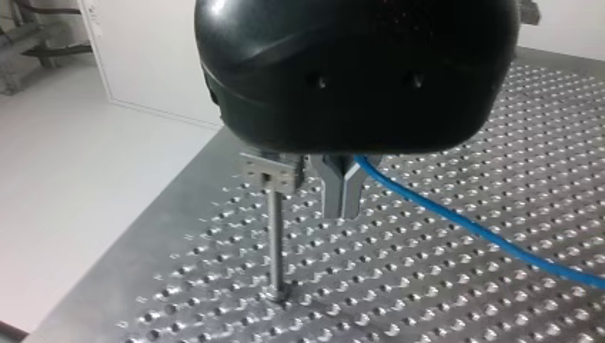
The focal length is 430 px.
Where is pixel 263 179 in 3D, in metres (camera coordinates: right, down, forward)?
(-0.023, -0.001, 0.230)

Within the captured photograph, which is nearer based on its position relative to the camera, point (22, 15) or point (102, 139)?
point (102, 139)

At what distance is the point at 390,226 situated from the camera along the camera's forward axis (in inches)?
14.05

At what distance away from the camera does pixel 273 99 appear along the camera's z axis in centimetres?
8.4

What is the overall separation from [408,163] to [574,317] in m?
0.185

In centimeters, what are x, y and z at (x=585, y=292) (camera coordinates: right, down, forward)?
(20.3, 8.1, 31.6)

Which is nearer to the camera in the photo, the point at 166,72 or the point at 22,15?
the point at 166,72

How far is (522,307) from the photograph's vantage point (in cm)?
30.4

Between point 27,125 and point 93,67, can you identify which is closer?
point 27,125

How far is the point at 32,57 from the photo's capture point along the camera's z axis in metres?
1.845

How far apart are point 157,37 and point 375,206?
1303 millimetres

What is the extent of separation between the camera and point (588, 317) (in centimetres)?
29.9

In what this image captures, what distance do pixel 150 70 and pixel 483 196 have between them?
1.420 meters

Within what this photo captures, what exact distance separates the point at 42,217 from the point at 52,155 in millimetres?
294

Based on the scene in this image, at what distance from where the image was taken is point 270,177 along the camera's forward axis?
0.753 ft

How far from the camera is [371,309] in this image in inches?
11.74

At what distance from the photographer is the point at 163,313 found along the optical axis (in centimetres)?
28.9

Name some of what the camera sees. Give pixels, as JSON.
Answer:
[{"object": "blue cable", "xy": [458, 220]}]
